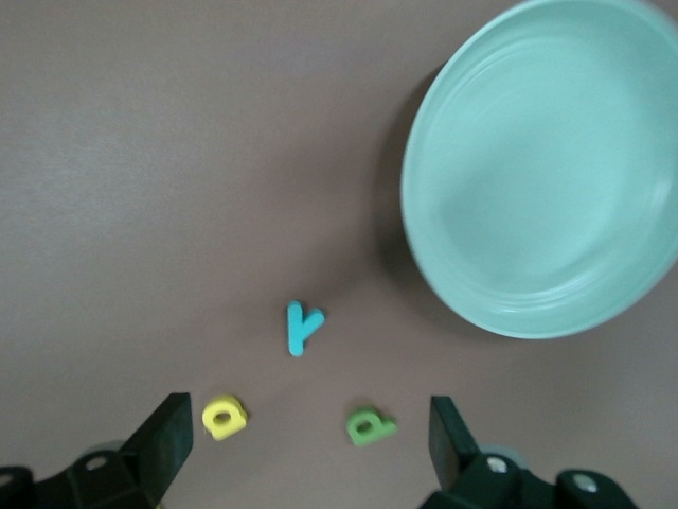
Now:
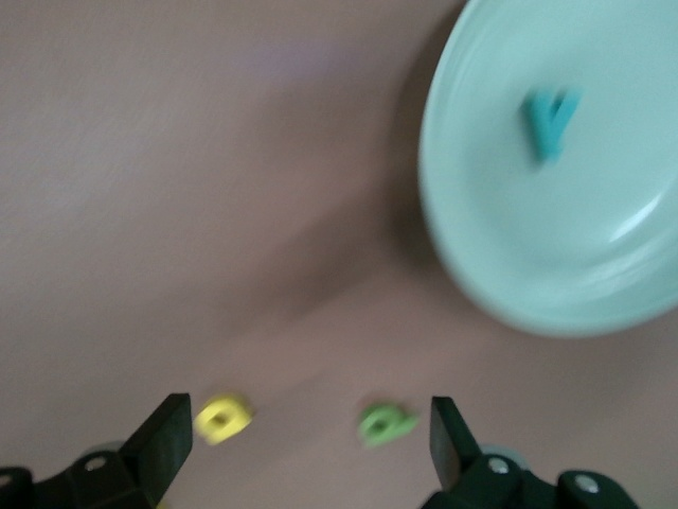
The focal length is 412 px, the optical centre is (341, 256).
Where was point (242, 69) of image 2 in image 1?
[259, 122]
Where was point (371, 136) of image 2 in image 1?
[360, 177]
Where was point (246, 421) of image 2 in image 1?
[243, 422]
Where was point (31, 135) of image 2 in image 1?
[83, 168]
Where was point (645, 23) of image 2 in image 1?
[571, 98]
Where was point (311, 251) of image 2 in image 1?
[309, 270]
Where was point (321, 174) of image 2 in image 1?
[319, 206]
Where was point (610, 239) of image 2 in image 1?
[556, 265]
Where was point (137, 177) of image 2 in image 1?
[167, 205]
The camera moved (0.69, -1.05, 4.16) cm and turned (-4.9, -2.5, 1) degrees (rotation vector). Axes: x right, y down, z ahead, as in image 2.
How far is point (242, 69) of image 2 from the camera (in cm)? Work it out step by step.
Match in image 1: (259, 122)
Lens distortion: small
Corrected for the turn = (259, 122) rotated by (4.9, 2.5, -1) degrees = (273, 84)
Shift in x = 273 − 242 = 31 px
Pixels from centre = 273 − 341 = -68 px
Depth = (focal length × move right − pixels from centre × move ahead) ÷ shift = (412 × 0.69 − (-68) × 4.16) ÷ 31 = (284.28 − (-282.88)) ÷ 31 = 567.16 ÷ 31 = 18.3 cm
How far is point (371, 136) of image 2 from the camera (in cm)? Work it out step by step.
Match in image 1: (360, 177)
Lens distortion: small
Corrected for the turn = (360, 177) rotated by (4.9, 2.5, -1) degrees = (377, 139)
Shift in x = 377 − 371 = 6 px, too small to triangulate
Depth by eye ≈ 20.0 cm
